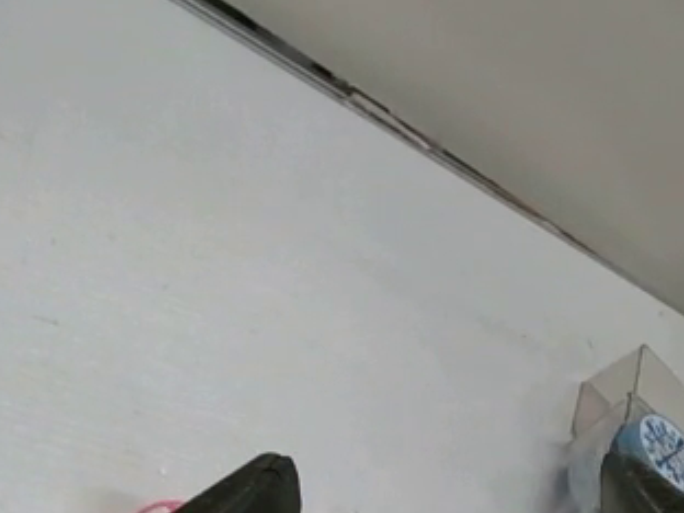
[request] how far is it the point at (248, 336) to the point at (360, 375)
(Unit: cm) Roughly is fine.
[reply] approx 7 cm
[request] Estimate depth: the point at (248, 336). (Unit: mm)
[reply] That's 457 mm.
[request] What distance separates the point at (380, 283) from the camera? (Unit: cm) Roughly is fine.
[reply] Its depth is about 56 cm.
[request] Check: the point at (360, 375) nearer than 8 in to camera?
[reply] No
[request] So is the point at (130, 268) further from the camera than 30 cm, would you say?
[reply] Yes
